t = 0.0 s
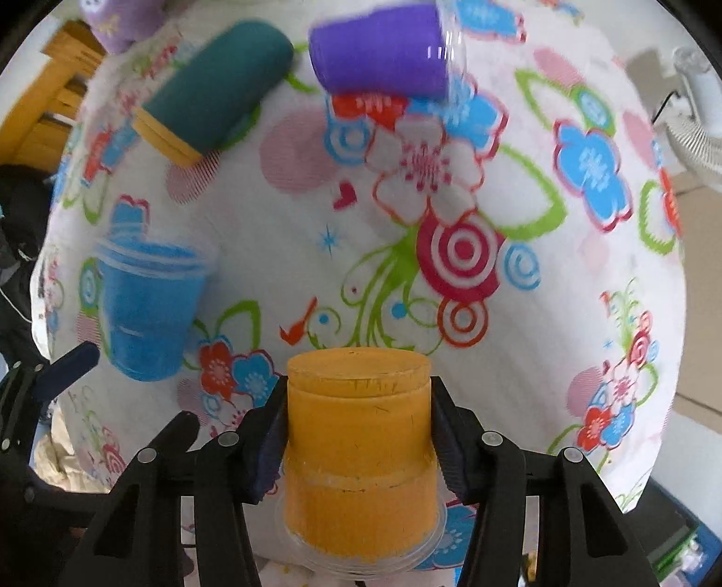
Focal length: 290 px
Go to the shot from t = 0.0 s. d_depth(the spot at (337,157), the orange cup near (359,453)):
3.3 in.
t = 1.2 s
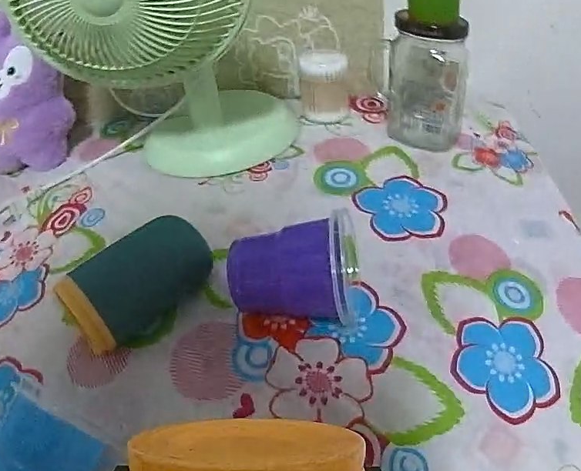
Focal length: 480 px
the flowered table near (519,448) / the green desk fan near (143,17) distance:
15.9 in.
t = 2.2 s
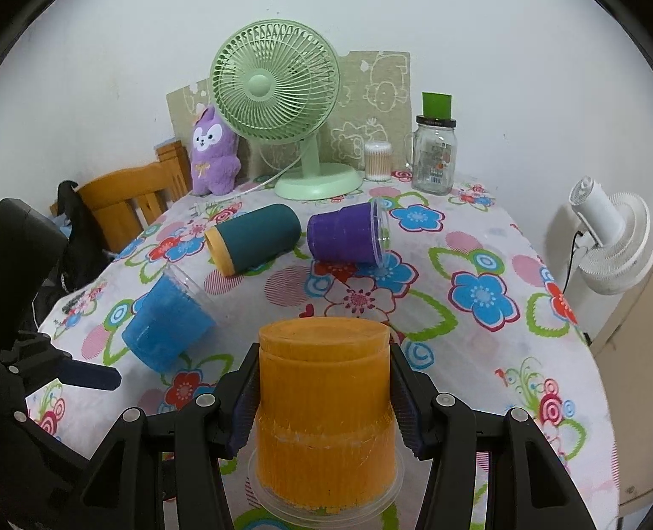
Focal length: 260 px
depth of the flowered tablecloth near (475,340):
7.7 in.
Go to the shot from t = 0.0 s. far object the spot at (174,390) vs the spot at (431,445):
The spot at (174,390).
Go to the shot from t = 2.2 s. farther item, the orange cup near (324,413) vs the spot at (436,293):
The spot at (436,293).
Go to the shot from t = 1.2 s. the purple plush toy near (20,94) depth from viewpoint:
19.3 in.
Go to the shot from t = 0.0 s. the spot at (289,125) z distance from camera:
6.4 in.
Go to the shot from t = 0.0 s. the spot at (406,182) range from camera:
6.2 in.
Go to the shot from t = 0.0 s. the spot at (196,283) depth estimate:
5.5 in.
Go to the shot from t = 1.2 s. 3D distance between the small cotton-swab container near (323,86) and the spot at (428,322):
12.0 in.
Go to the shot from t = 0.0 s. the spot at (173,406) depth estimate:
6.9 in.
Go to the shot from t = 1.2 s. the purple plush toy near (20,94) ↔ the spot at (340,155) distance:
14.9 in.
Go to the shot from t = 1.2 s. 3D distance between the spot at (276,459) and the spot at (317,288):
8.4 in.
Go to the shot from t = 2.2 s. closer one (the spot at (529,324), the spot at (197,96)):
The spot at (529,324).
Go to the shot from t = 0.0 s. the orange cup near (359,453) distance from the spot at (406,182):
5.5 in.
